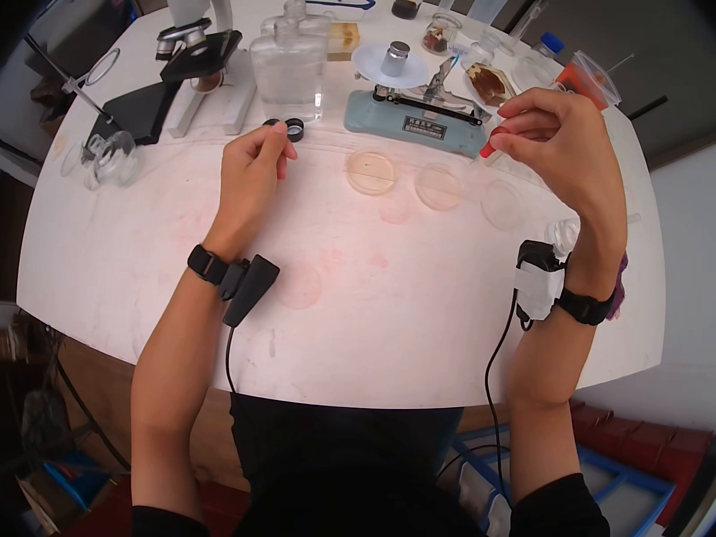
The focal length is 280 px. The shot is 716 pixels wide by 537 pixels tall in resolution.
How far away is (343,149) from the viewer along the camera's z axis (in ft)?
1.026

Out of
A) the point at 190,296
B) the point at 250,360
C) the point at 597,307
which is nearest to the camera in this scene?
the point at 597,307

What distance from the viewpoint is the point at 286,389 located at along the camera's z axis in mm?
271

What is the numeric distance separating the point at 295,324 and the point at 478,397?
244 millimetres

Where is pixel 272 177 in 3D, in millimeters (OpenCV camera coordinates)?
(-78, -83, 232)

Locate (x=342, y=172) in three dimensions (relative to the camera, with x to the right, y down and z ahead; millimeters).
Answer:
(-19, -112, 307)

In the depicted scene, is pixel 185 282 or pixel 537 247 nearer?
pixel 537 247

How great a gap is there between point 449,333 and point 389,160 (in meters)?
0.220

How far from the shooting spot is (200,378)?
0.228 m

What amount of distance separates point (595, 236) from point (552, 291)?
5.9cm

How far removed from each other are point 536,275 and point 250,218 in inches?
9.79

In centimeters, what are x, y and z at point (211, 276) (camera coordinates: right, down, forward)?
(-13.2, 0.6, 22.4)

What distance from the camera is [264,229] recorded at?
28.9 cm

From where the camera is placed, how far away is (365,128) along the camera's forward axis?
311 mm

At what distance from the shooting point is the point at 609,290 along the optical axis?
5.71 inches

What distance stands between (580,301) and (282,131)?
30.8 cm

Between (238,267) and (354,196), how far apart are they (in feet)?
0.503

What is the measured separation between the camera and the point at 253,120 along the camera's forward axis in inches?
11.74

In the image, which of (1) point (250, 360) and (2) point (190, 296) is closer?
(2) point (190, 296)

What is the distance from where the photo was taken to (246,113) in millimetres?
301

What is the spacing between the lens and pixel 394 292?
0.299 meters

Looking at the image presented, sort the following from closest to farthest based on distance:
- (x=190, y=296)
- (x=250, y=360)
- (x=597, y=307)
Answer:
(x=597, y=307) → (x=190, y=296) → (x=250, y=360)
